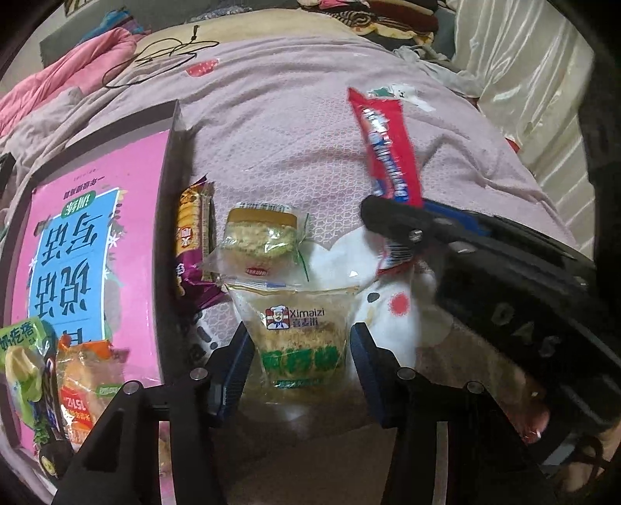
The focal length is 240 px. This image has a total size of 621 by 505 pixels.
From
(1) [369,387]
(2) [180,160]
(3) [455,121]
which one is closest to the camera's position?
(1) [369,387]

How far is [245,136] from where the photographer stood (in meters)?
0.178

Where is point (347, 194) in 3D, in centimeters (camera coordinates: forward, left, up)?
(14.4, -2.7, 4.5)

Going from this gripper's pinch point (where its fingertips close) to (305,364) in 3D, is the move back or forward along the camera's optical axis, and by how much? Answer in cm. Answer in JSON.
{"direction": "back", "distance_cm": 3.3}

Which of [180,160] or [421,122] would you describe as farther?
[421,122]

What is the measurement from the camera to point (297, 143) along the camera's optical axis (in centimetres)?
16.9

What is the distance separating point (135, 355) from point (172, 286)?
0.159 feet

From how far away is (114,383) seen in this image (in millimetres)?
90

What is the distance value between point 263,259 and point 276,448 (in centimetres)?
10.0

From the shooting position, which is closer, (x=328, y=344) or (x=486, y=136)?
(x=328, y=344)

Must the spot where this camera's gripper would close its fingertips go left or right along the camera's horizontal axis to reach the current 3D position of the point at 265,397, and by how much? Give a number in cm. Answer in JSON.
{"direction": "left", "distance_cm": 2.1}

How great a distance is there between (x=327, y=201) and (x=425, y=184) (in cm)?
9.7

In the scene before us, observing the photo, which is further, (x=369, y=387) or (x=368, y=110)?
(x=368, y=110)

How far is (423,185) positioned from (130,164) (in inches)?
10.01

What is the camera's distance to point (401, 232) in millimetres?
98

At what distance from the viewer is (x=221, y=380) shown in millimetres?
73

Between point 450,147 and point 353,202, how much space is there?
0.455 ft

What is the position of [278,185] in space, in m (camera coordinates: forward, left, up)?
(0.148, 0.017, 0.052)

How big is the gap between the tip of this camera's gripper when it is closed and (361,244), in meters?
0.058

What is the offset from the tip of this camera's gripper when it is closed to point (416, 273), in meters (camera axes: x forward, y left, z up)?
(0.006, -0.068, 0.030)

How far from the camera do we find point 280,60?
0.250m

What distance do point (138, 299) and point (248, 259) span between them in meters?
0.076

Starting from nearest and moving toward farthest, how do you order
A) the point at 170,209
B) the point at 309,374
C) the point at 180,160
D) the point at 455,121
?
the point at 309,374 → the point at 170,209 → the point at 180,160 → the point at 455,121

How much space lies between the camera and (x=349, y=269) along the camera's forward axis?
0.430ft

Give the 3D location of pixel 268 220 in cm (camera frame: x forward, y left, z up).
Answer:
(11.4, 1.8, 2.2)

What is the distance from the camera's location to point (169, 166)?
0.132 meters

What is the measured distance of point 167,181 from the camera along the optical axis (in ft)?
0.414
